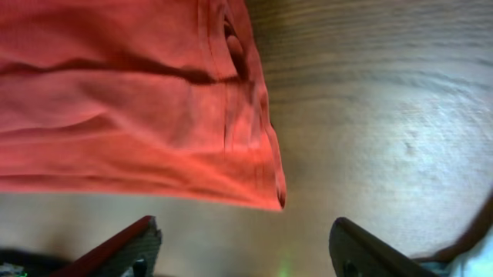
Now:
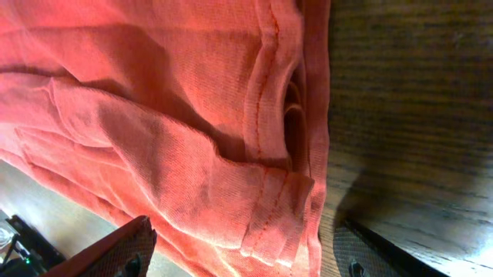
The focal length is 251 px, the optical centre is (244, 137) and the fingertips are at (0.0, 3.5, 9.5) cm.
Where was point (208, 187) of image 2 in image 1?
[190, 112]
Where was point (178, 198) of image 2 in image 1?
[170, 130]
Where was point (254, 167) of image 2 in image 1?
[217, 85]
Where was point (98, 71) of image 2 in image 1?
[60, 54]
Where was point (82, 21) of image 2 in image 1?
[29, 13]
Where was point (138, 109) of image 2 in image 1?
[115, 75]
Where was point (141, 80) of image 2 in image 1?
[109, 50]
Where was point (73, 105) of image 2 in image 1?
[44, 91]
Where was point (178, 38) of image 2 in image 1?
[128, 9]
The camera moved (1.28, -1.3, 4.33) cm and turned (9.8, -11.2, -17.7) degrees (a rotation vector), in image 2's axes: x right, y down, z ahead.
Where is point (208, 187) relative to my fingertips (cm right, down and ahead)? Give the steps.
Same point in image 1: (190, 112)
Lens distortion: small
With the camera's turn undone = (190, 112) rotated by (-9.8, 11.2, 17.7) degrees = (243, 147)
Shift in y = 147 − 187 = -40 px
Pixels from centre = 147 − 137 = 10 px
Depth = (focal length × move down − pixels from centre × move ahead) ÷ shift = (251 × (-1.3) − 10 × 4.33) ÷ (-40) = (-326.3 − 43.3) ÷ (-40) = -369.6 ÷ (-40) = 9.2 cm
Right of the camera = (x − centre x) × depth ÷ focal length = (208 − 244) × 9.2 ÷ 251 = -1.3 cm
Down from the camera = (y − centre y) × depth ÷ focal length = (187 − 137) × 9.2 ÷ 251 = 1.8 cm
Offset = (right, down, depth) − fingertips = (-1.3, 1.8, 9.2) − (0.0, 3.5, 9.5) = (-1.3, -1.7, -0.3) cm
Between the fingers? maybe
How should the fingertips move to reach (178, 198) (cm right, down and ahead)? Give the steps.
Same point in image 1: (170, 130)
Lens distortion: small
With the camera's turn undone = (170, 130) rotated by (-9.8, 11.2, 17.7) degrees = (219, 158)
Shift in x = 219 − 178 = 41 px
Pixels from centre = 219 − 244 = -25 px
Depth = (focal length × move right − pixels from centre × move ahead) ÷ shift = (251 × 1.28 − (-25) × 4.33) ÷ 41 = (321.28 − (-108.25)) ÷ 41 = 429.53 ÷ 41 = 10.5 cm
Right of the camera = (x − centre x) × depth ÷ focal length = (178 − 244) × 10.5 ÷ 251 = -2.8 cm
Down from the camera = (y − centre y) × depth ÷ focal length = (198 − 137) × 10.5 ÷ 251 = 2.6 cm
Offset = (right, down, depth) − fingertips = (-2.8, 2.6, 10.5) − (0.0, 3.5, 9.5) = (-2.8, -0.9, 1.0) cm
Between the fingers? maybe
